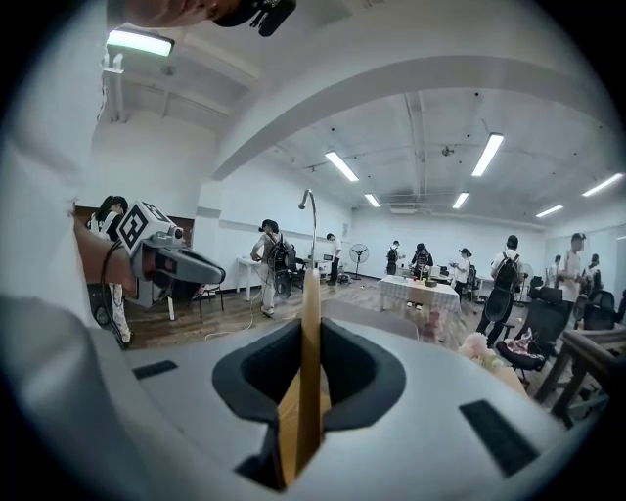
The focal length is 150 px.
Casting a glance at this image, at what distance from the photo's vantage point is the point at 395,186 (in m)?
4.01

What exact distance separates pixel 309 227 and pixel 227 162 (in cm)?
286.4

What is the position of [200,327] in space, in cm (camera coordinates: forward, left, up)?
(148.0, 144.3, -100.1)

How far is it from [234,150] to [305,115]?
3.119 ft

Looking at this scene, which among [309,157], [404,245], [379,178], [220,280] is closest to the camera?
[220,280]

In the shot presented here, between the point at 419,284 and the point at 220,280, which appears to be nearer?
the point at 220,280

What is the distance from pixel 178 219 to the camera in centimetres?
184.4

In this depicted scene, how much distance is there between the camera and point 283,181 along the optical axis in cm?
323.8

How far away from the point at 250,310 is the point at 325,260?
8.126 feet

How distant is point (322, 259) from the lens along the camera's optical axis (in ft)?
13.97

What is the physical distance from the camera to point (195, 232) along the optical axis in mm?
1990

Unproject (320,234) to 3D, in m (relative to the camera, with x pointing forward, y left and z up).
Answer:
(4.612, -0.226, 0.461)

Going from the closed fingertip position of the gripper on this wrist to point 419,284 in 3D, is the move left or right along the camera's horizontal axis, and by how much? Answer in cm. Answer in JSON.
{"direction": "right", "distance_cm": 170.5}

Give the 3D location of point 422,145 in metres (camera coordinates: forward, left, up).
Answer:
(2.081, -2.072, 1.975)

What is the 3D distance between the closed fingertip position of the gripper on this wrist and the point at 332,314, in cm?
52.5

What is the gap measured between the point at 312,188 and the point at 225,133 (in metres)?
2.65

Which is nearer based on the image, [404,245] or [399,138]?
[399,138]

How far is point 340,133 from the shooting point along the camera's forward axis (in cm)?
229.4

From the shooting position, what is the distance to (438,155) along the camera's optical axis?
7.675ft

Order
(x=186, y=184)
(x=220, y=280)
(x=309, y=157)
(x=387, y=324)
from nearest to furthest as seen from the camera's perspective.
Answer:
1. (x=220, y=280)
2. (x=387, y=324)
3. (x=186, y=184)
4. (x=309, y=157)

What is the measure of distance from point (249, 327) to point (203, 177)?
2426 mm

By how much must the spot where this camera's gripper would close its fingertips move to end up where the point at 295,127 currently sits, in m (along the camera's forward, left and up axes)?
(0.856, 0.128, 1.005)

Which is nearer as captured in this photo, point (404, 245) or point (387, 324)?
point (387, 324)

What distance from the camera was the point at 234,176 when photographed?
236.0 cm

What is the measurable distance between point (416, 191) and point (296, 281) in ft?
14.79

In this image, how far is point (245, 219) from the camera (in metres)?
2.69

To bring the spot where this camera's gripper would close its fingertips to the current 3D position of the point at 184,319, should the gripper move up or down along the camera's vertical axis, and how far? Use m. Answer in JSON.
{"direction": "down", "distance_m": 0.902}
